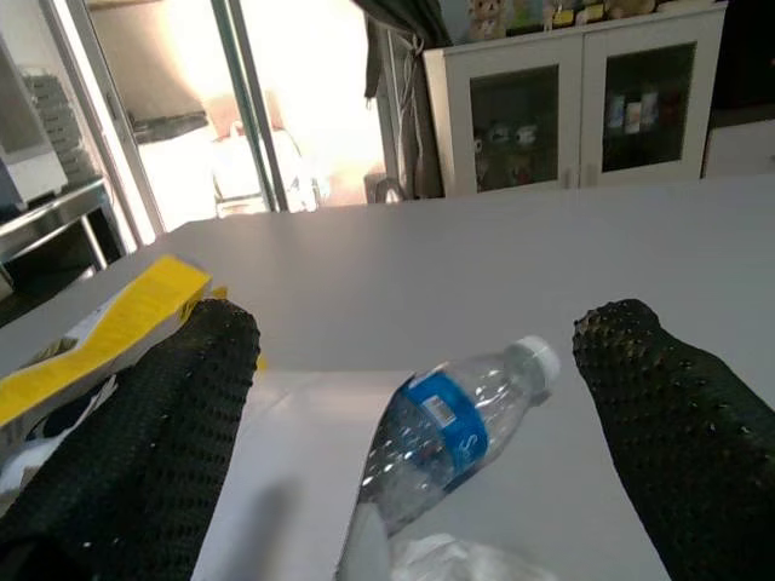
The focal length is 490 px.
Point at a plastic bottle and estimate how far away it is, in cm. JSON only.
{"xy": [448, 423], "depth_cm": 21.0}
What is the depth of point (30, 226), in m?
1.02
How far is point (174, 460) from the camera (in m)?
0.07
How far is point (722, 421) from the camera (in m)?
0.06
